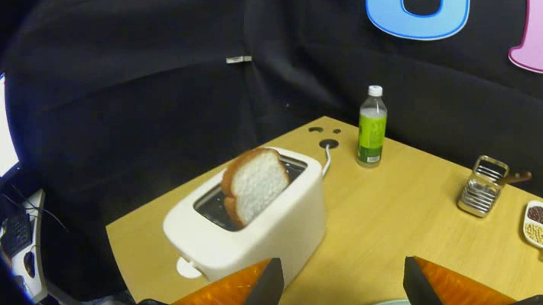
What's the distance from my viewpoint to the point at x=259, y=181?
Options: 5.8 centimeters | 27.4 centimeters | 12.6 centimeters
27.4 centimeters
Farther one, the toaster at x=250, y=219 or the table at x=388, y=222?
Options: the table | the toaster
the table
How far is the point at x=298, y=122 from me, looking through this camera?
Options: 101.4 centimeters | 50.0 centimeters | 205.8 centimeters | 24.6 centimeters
101.4 centimeters
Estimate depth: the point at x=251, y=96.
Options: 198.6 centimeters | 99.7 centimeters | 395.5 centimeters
99.7 centimeters
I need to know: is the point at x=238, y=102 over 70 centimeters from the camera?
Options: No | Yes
Yes
